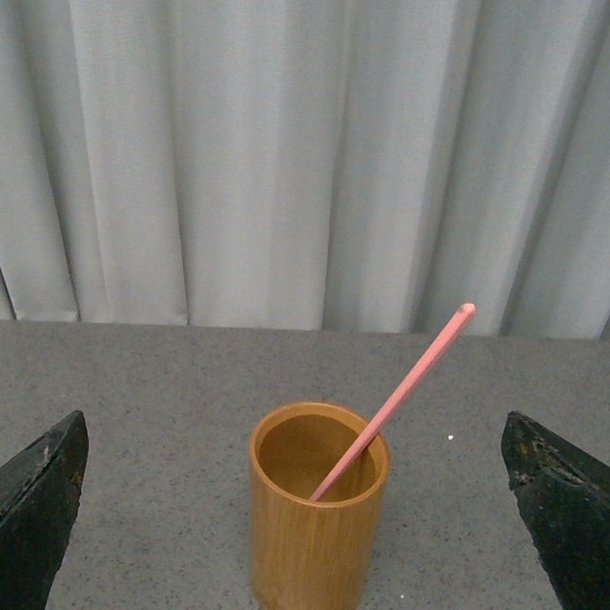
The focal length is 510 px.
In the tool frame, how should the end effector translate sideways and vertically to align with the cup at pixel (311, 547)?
right by 30 millimeters; down by 187 millimeters

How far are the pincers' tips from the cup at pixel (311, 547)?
about 216 millimeters

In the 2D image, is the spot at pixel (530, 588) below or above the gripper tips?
below

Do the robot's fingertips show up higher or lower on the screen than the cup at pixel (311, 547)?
higher

